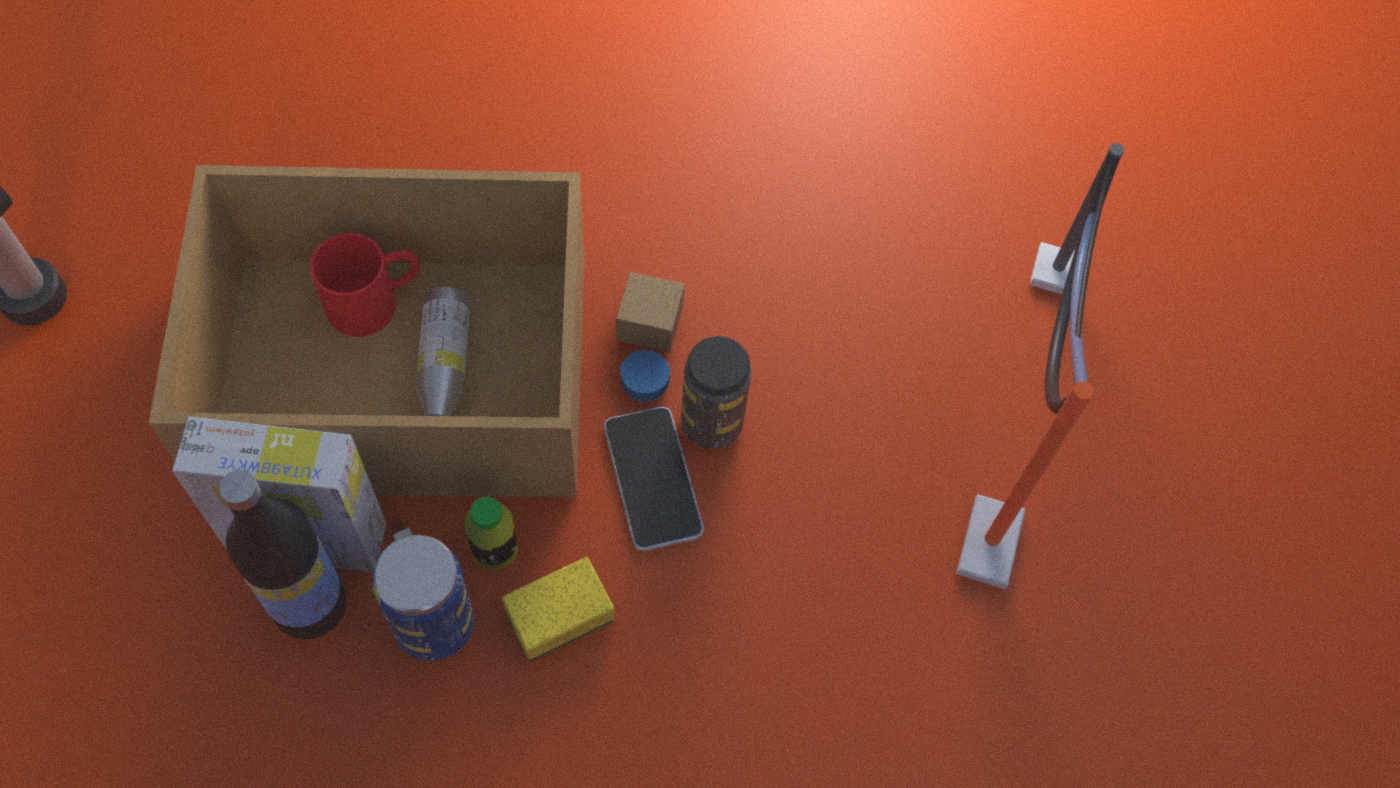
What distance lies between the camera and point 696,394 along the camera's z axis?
1465 mm

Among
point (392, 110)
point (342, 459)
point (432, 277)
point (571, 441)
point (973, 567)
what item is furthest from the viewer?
point (392, 110)

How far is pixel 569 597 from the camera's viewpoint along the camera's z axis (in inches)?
56.86

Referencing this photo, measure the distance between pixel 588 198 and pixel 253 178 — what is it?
15.45 inches

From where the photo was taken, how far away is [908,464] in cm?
157.1

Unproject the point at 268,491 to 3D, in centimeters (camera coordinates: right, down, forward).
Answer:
(-39.5, 8.9, 131.8)

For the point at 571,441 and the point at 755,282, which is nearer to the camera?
the point at 571,441

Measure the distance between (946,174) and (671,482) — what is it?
533 millimetres

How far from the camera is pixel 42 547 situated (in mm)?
1485

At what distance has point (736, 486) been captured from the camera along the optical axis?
1551mm

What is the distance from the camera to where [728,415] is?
149.6 centimetres

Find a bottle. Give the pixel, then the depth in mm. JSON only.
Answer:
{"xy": [442, 350], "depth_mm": 1549}

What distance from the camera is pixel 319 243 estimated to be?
1619mm

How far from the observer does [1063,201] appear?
1740mm

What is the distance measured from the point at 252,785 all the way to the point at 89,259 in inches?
25.49

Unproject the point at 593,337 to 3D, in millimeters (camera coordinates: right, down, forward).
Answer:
(-120, -64, 1626)

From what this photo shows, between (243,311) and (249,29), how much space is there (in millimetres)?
413

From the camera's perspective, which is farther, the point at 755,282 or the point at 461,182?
the point at 755,282
